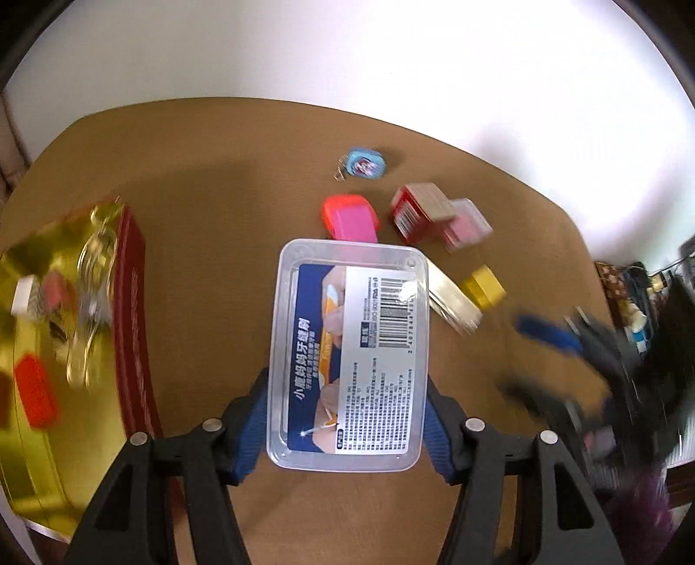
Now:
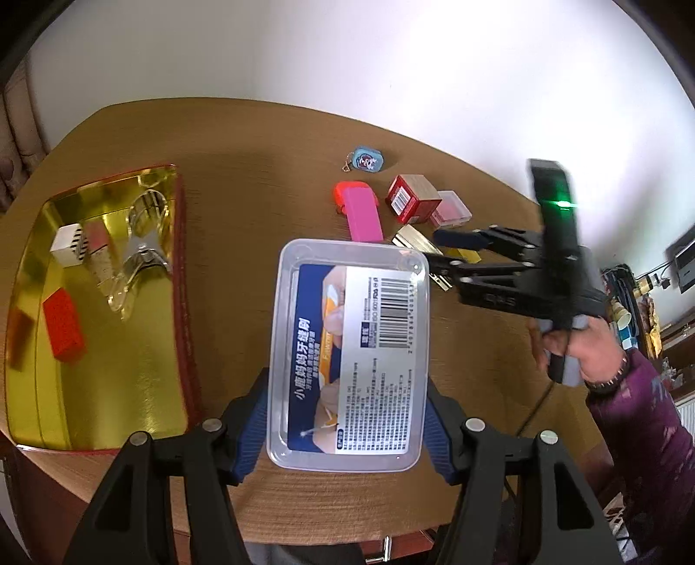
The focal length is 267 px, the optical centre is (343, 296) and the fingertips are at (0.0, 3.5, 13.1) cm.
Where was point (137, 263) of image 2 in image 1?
[94, 317]
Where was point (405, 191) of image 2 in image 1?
[411, 207]
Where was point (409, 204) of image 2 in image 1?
[417, 222]
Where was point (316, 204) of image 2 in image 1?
[302, 225]
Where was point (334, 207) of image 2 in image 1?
[325, 230]
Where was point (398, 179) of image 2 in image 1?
[403, 191]
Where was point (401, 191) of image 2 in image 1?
[407, 207]
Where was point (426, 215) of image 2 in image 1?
[438, 235]
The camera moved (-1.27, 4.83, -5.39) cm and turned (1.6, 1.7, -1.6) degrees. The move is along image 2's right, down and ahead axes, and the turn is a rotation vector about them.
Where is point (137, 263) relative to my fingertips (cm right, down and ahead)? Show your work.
Match in image 1: (94, 317)
Lens distortion: too large to triangulate
Estimated depth ≈ 19.7 cm
Right of the camera ≈ -19.7 cm
Down from the camera ≈ -3.2 cm
Offset = (right, down, depth) − fingertips = (-19.7, -3.2, 19.7) − (0.0, 3.5, 13.1) = (-19.7, -6.7, 6.6) cm
Between the fingers? no
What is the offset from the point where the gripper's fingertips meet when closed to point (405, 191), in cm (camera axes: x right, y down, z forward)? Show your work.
Match in image 1: (411, 207)
Lens distortion: too large to triangulate
Estimated depth ≈ 30.4 cm
Right of the camera ≈ 7.5 cm
Down from the camera ≈ -12.9 cm
Offset = (right, down, depth) − fingertips = (7.5, -12.9, 30.4) − (0.0, 3.5, 13.1) = (7.5, -16.4, 17.3) cm
Between the fingers? no
